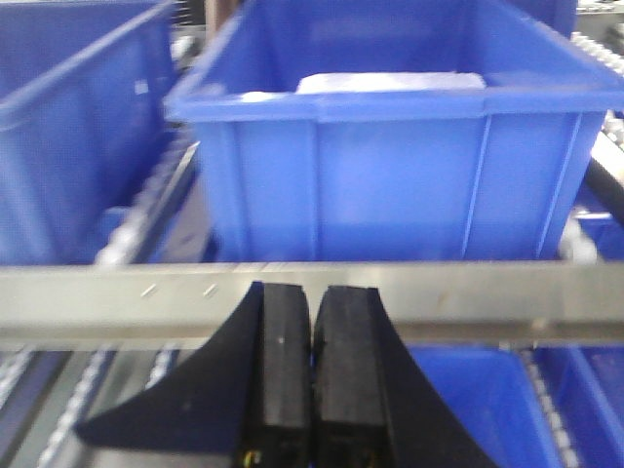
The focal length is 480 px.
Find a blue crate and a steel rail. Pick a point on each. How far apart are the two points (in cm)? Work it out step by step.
Blue crate: pixel (400, 166), depth: about 41.1 cm
Steel rail: pixel (468, 297), depth: about 44.8 cm
Gap across the image: about 13.8 cm
Depth gap = 44.8 - 41.1 = 3.7 cm
Straight-line distance = sqrt(gap across the image^2 + depth gap^2) = sqrt(13.8^2 + 3.7^2) = 14.3 cm
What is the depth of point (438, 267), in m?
0.439
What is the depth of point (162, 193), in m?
0.639
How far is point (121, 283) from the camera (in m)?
0.469
